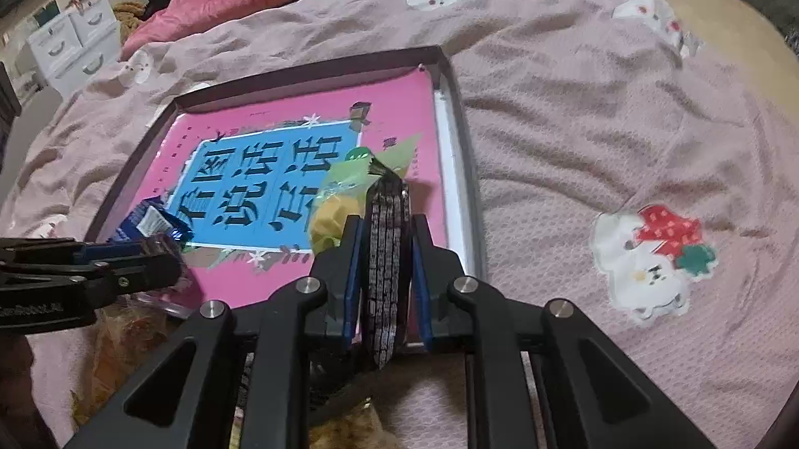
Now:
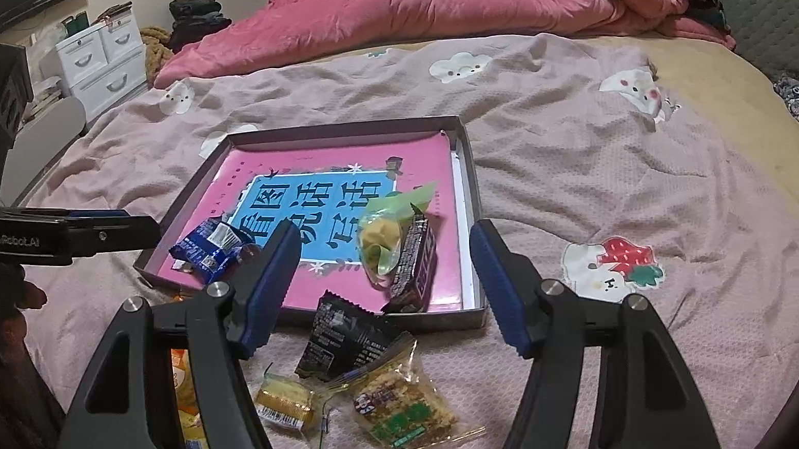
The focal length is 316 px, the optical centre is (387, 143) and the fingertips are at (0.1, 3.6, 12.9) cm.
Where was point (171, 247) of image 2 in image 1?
[106, 240]
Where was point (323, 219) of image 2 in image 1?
[268, 191]
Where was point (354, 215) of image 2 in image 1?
[306, 182]
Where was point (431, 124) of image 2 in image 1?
[407, 57]
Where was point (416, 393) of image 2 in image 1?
out of view
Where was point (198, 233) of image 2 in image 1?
[130, 221]
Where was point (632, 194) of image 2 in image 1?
[675, 145]
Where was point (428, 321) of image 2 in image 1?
[400, 348]
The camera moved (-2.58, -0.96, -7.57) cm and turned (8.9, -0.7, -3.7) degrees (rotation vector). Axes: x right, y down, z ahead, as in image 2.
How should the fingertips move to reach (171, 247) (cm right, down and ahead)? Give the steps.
In image 1: (106, 240)
Lens distortion: too large to triangulate
Depth ≈ 23.4 cm
Right of the camera ≈ -20.3 cm
Down from the camera ≈ 9.8 cm
From the fingertips = (right, down, depth) - fingertips = (-20.3, 9.8, 23.4) - (0.1, 3.6, 12.9) = (-20.4, 6.2, 10.5) cm
If I closed now, would that point be between the fingertips? no
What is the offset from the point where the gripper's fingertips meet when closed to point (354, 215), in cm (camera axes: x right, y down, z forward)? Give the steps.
In image 1: (306, 182)
Lens distortion: small
Corrected for the turn = (306, 182) rotated by (-8.9, 0.7, 3.7) degrees = (304, 228)
Shift in x = 304 - 354 = -50 px
Pixels from centre = 304 - 387 = -83 px
Depth = (focal length × move right - pixels from centre × move ahead) / shift = (316 × (-2.58) - (-83) × (-7.57)) / (-50) = (-815.28 - 628.31) / (-50) = -1443.59 / (-50) = 28.9 cm
Right of the camera = (x - centre x) × depth / focal length = (354 - 387) × 28.9 / 316 = -3.0 cm
Down from the camera = (y - centre y) × depth / focal length = (215 - 143) × 28.9 / 316 = 6.6 cm
From the fingertips = (right, down, depth) - fingertips = (-3.0, 6.6, 28.9) - (0.1, 3.6, 12.9) = (-3.1, 3.0, 16.0) cm
If I closed now, would that point be between the fingertips? no
